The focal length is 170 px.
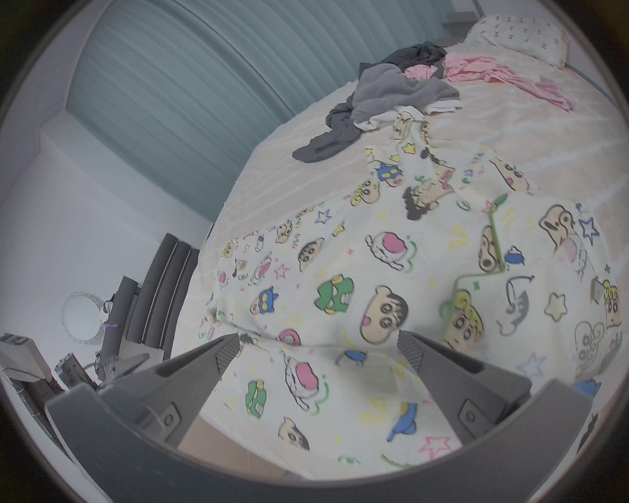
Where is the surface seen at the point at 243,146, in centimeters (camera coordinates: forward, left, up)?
(132.7, 64.6, 95.9)

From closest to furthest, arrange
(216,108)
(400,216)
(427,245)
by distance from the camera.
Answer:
(427,245)
(400,216)
(216,108)

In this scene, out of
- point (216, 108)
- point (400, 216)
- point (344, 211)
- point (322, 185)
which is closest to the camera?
point (400, 216)

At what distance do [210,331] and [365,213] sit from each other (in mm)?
318

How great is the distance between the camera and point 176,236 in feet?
5.302

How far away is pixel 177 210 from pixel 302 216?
2.203 m

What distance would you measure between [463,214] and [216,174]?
6.524ft

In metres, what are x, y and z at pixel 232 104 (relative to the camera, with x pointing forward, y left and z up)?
(1.008, 0.654, 1.172)

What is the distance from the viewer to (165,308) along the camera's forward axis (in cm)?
126.7

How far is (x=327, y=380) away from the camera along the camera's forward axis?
12.0 centimetres

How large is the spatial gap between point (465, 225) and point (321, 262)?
6.33 inches

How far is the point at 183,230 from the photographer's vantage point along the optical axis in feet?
5.653

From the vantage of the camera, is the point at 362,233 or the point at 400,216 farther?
the point at 362,233

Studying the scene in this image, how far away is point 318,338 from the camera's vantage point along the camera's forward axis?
164 mm

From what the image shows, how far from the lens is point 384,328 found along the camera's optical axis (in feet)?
0.435

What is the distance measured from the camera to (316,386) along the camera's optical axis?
0.123 meters

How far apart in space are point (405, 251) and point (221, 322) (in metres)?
0.294

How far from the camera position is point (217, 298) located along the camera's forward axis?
330 millimetres

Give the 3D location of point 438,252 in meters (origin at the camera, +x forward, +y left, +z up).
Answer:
(0.131, -0.111, -0.001)

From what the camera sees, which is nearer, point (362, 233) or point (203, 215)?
point (362, 233)

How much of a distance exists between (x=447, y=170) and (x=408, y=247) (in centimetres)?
11.2

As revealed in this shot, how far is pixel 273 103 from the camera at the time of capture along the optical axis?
40.95 inches

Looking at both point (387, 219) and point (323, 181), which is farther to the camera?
point (323, 181)
